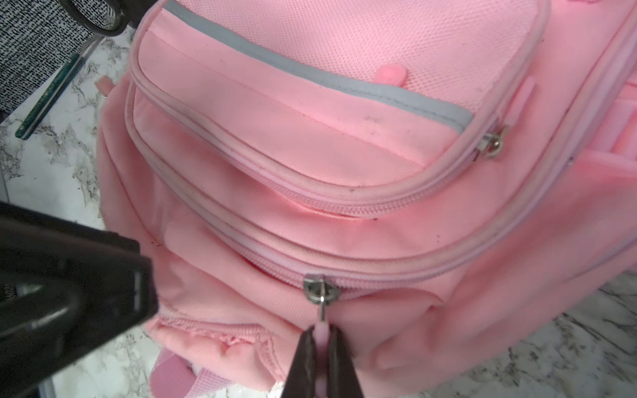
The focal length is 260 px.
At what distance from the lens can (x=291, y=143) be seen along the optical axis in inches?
4.47

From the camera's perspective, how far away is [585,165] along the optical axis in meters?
0.108

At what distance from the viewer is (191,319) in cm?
12.5

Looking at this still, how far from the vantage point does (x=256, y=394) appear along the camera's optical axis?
157 millimetres

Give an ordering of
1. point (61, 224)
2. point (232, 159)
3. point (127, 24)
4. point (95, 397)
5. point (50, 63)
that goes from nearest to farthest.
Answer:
point (61, 224), point (232, 159), point (95, 397), point (127, 24), point (50, 63)

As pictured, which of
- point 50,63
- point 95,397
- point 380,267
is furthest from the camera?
point 50,63

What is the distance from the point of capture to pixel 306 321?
0.104 meters

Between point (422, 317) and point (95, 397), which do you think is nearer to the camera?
point (422, 317)

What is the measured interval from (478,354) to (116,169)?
0.210 m

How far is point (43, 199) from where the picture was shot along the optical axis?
10.82 inches

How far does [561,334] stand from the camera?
0.413ft

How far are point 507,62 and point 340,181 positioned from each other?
0.078 meters

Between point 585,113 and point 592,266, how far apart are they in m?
0.061

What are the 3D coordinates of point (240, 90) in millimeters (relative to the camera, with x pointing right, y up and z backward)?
(-40, 51, -133)

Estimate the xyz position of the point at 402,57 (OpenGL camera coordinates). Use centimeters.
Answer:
(3.6, 5.7, -11.1)

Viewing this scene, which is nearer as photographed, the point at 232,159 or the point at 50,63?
the point at 232,159

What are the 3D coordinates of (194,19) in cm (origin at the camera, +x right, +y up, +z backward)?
(-7.3, 9.9, -15.6)

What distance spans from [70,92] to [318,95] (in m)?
0.383

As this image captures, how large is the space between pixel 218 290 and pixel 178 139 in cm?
7.4

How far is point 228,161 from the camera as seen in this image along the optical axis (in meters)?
0.121

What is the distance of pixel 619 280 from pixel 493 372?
7.6cm

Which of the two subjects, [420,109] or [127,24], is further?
[127,24]

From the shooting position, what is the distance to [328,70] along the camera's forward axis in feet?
0.400
